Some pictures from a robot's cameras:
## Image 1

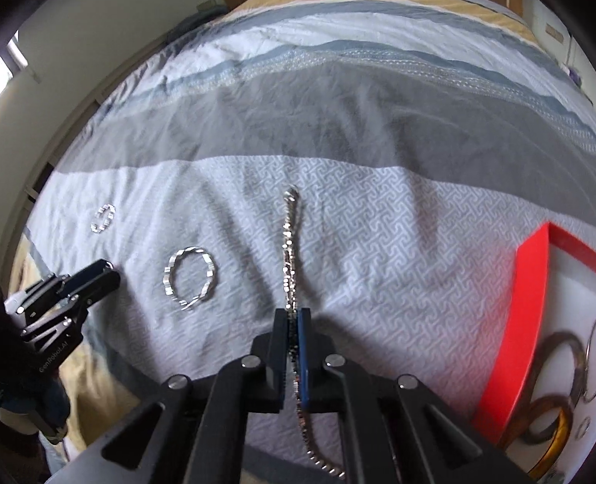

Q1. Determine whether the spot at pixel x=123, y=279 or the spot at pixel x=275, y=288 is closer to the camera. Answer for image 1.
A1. the spot at pixel x=275, y=288

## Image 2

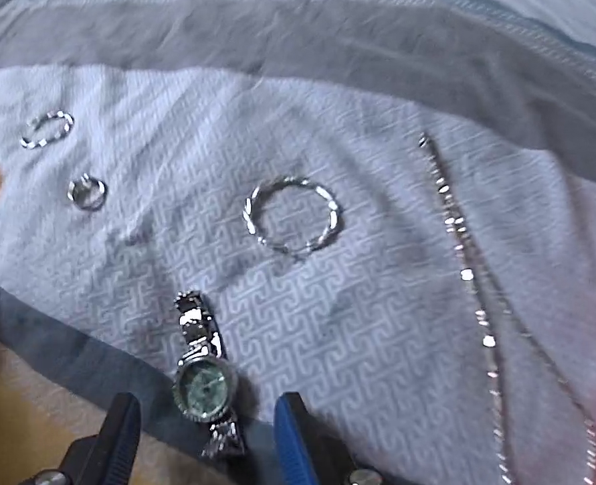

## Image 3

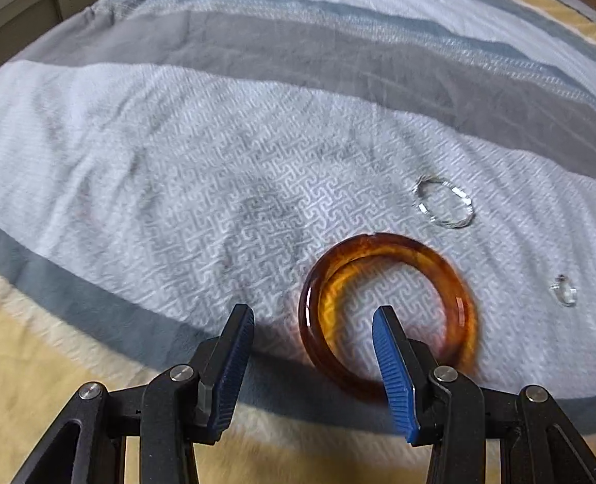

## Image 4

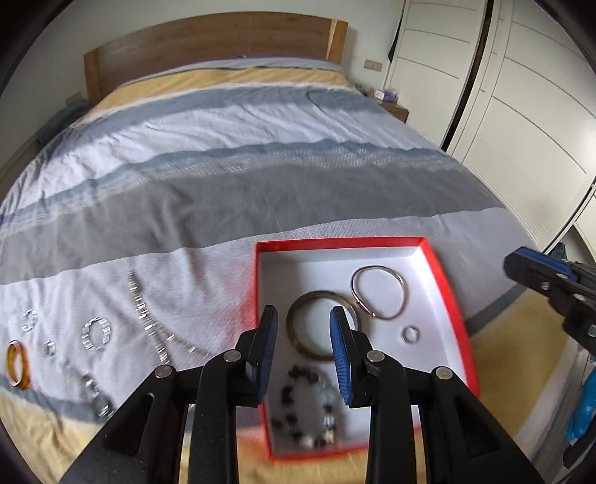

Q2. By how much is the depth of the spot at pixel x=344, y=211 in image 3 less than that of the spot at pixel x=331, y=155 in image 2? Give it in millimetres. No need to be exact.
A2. 33mm

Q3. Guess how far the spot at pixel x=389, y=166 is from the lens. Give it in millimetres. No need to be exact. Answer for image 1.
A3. 141mm

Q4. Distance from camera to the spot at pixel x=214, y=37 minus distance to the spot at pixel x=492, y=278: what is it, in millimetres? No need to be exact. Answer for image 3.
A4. 121mm

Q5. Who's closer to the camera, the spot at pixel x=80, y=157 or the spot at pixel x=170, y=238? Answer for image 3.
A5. the spot at pixel x=170, y=238

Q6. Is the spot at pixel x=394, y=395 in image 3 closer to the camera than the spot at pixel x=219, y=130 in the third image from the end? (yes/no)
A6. yes

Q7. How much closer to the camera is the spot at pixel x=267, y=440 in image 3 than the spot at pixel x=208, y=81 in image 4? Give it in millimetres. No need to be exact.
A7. 708mm

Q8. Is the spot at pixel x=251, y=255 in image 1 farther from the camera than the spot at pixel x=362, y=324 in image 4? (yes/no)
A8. no

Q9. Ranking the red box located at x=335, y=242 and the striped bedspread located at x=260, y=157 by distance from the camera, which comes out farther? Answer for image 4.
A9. the striped bedspread

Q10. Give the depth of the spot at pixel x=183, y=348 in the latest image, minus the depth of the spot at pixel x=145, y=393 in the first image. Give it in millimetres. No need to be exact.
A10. 69mm

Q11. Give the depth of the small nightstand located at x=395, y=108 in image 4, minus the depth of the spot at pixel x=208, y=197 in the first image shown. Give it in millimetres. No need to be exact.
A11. 1176mm

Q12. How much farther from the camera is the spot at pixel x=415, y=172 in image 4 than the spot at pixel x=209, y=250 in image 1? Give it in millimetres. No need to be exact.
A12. 295mm

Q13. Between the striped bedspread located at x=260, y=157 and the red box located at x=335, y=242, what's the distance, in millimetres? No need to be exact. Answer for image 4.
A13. 255mm

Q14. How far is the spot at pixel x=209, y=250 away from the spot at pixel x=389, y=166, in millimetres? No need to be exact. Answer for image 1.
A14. 129mm

